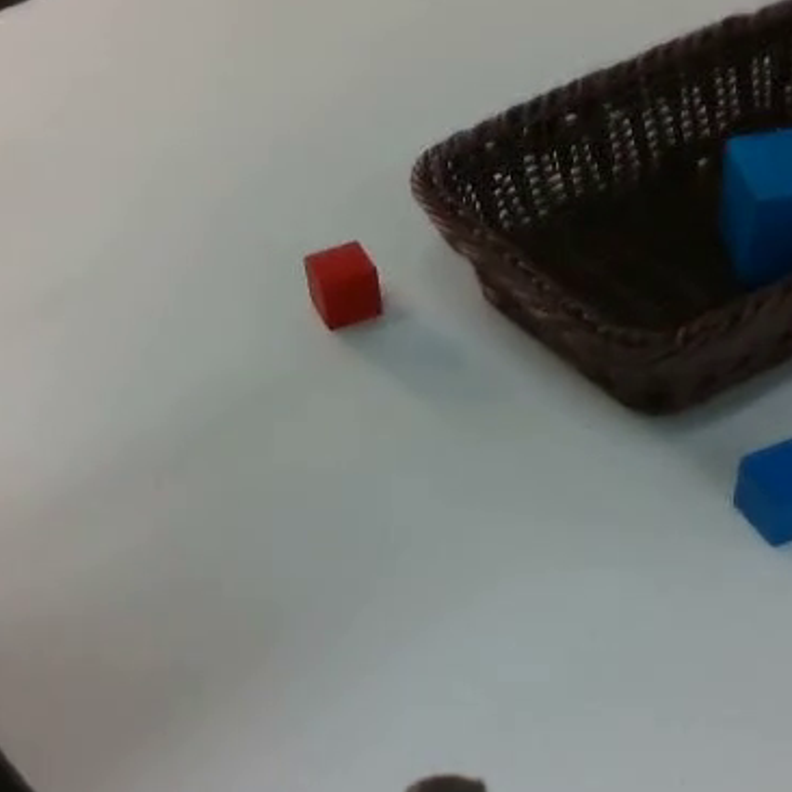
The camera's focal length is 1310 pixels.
Question: If a tool sweeps the small red block at pixel (x=340, y=273) leftward in the camera image, does the small red block at pixel (x=340, y=273) get closer to the small blue block at pixel (x=788, y=494)?
Answer: No.

Question: To move the small blue block at pixel (x=788, y=494) closer to the middle of the picture, which way would it have to go, left or right?
Answer: Left.

